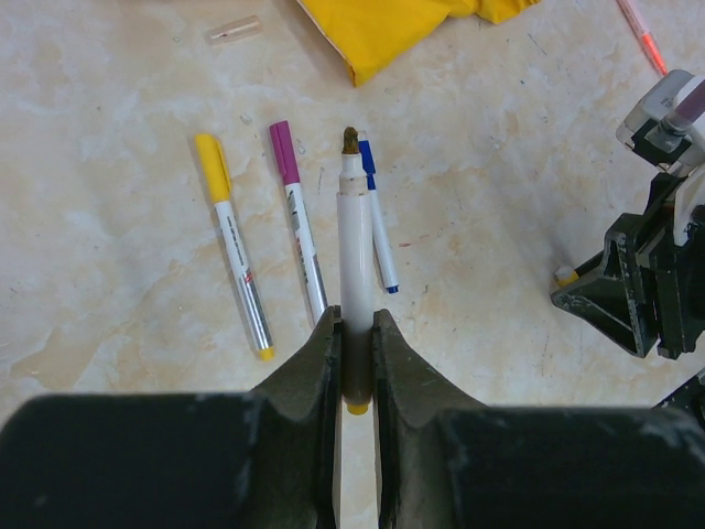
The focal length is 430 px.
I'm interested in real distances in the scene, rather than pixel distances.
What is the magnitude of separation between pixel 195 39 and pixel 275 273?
0.507 feet

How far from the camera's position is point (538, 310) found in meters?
0.341

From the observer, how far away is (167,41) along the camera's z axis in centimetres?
26.0

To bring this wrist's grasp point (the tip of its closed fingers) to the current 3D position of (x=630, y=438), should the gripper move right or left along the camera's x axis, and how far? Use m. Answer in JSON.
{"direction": "right", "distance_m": 0.020}

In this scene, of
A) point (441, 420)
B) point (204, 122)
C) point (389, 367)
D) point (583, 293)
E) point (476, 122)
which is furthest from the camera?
point (476, 122)

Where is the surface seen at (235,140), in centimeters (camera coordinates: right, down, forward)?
(-7.8, -7.9, 27.0)

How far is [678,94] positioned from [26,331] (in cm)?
35.0

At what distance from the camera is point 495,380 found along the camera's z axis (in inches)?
12.78

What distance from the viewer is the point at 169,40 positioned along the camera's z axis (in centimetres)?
26.0

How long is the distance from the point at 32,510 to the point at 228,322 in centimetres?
24.0

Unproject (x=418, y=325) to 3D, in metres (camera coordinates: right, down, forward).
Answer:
(0.042, 0.043, 0.306)

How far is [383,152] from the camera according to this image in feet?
0.997

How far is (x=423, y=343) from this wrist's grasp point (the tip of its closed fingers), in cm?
16.8

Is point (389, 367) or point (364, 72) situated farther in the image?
point (364, 72)

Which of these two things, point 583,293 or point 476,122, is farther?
point 476,122

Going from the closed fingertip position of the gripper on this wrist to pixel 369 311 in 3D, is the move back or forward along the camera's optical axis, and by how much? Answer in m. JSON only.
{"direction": "back", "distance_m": 0.029}

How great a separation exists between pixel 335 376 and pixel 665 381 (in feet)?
1.336

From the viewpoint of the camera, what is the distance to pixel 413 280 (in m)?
0.306

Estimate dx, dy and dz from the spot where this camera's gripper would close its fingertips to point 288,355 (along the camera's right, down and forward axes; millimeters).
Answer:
(-46, 38, 125)

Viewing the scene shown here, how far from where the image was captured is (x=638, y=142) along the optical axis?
0.212 meters

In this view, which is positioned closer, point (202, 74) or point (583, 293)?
point (202, 74)

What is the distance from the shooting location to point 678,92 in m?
0.201

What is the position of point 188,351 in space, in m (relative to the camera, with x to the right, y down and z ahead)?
(-0.101, 0.051, 0.255)

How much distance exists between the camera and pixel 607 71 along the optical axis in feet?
1.251

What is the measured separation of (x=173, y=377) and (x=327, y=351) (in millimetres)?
185

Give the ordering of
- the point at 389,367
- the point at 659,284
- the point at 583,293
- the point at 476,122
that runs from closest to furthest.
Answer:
the point at 389,367
the point at 659,284
the point at 583,293
the point at 476,122

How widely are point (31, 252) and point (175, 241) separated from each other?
0.241 ft
